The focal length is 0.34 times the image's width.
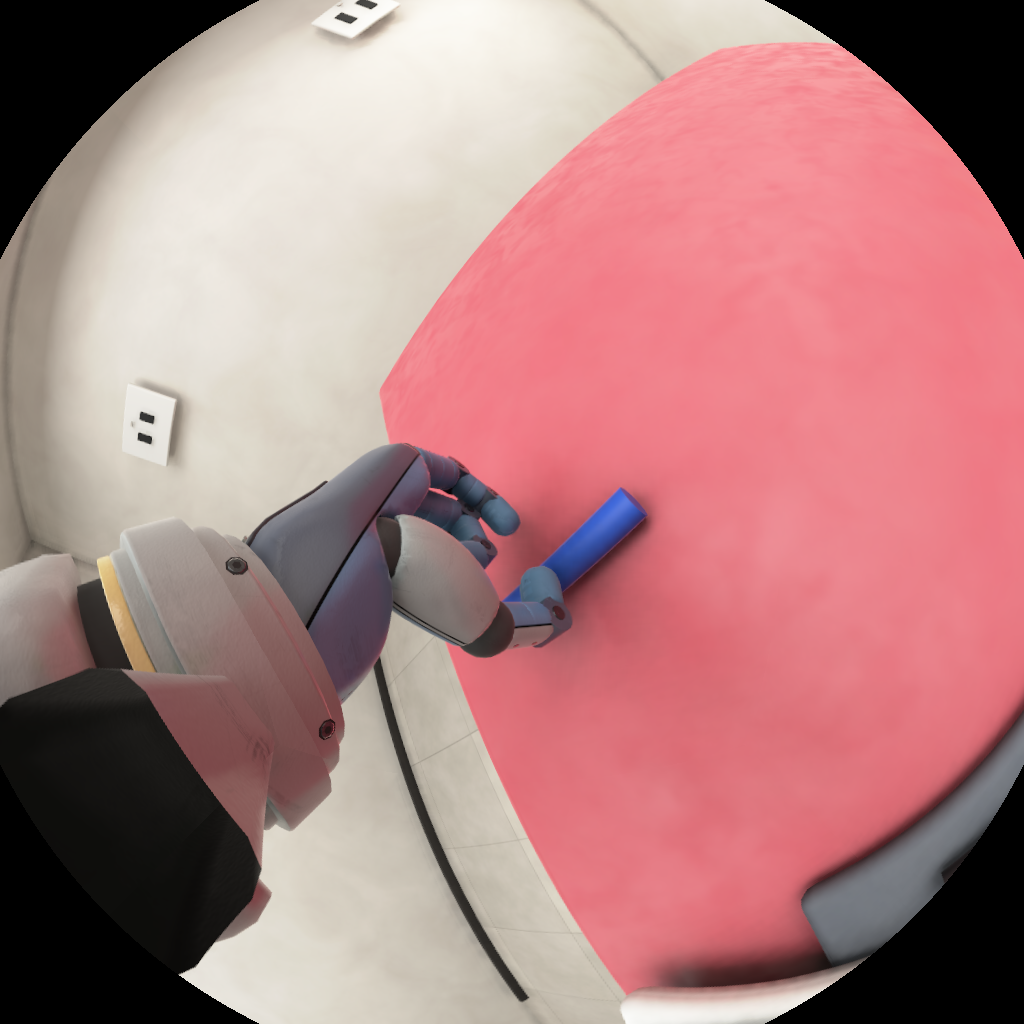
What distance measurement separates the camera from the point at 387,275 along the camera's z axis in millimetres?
900

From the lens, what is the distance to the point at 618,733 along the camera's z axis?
11.4 centimetres

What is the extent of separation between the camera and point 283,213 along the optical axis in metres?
0.597

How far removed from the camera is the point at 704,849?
6.9cm

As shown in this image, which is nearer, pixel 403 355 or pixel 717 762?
pixel 717 762

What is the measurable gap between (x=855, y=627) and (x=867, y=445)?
0.061 metres

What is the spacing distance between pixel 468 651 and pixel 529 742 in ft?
0.292

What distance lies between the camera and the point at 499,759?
0.493 ft

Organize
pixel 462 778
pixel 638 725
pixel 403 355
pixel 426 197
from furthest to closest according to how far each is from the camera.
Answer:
pixel 462 778
pixel 426 197
pixel 403 355
pixel 638 725

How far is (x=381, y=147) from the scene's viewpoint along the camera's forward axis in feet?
1.865

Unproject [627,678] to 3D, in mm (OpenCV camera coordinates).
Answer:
(46, 66, 120)

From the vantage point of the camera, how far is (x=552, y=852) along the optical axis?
0.109 m

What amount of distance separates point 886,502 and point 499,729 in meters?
0.198

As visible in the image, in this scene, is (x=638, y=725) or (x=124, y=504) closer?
(x=638, y=725)

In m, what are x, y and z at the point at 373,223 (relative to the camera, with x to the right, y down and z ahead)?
(-0.438, -0.912, 0.755)

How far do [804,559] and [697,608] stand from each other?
43mm

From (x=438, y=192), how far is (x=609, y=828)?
1.368m

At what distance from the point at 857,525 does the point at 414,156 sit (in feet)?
4.329

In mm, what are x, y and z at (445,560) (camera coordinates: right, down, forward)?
(-16, 12, 81)

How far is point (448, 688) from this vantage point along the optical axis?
1367mm

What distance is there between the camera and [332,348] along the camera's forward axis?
989 millimetres

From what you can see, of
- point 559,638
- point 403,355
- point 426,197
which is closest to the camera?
point 559,638

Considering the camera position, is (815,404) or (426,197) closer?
(815,404)
